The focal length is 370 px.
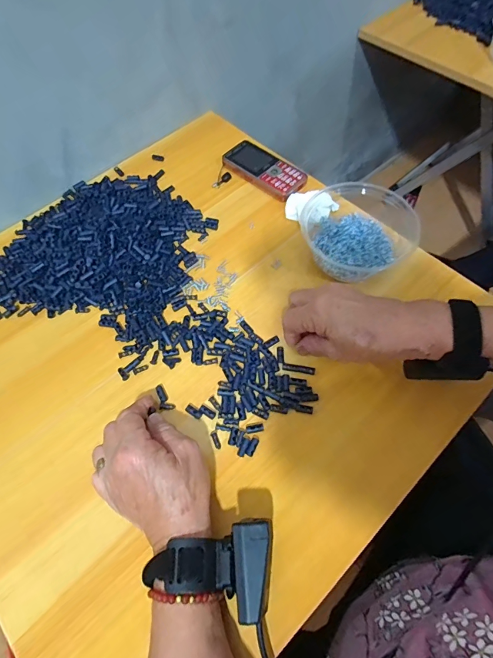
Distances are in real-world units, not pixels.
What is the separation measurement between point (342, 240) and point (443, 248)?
870mm

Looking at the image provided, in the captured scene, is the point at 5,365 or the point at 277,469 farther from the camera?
the point at 5,365

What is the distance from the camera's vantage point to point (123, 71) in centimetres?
50.8

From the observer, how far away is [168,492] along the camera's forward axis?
0.302 meters

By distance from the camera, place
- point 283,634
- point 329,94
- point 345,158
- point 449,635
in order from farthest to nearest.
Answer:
point 345,158 → point 329,94 → point 283,634 → point 449,635

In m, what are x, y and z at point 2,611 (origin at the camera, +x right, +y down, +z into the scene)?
(-0.213, 0.247, 0.323)

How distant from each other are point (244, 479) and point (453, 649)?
19.6cm

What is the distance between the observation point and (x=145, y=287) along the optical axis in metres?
0.461

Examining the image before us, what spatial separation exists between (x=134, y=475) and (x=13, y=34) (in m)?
0.503

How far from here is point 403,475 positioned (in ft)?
1.181

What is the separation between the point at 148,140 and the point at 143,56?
0.113m

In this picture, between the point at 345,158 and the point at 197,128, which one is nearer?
the point at 197,128

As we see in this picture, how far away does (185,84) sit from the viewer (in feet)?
1.877

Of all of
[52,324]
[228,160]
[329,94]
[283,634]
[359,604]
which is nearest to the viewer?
[283,634]

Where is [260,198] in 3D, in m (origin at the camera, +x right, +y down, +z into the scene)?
(0.020, -0.192, 0.542)

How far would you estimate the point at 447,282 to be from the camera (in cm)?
47.8

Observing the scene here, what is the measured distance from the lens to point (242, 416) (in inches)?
15.42

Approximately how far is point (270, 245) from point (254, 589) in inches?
15.09

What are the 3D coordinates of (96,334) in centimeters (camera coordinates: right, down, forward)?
(-18.0, 0.6, 44.3)

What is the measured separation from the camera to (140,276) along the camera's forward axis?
1.535ft

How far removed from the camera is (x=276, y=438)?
382mm

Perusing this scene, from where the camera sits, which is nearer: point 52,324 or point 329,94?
point 52,324

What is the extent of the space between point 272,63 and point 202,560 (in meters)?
0.797
